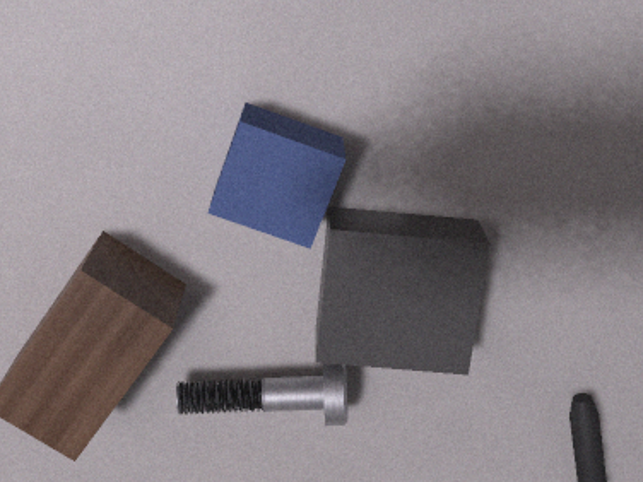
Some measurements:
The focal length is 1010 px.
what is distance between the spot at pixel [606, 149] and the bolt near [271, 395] 5.5 inches
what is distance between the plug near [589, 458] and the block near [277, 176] 6.1 inches
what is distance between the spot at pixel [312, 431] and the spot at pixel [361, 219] 3.4 inches
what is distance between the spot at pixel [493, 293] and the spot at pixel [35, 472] 7.1 inches
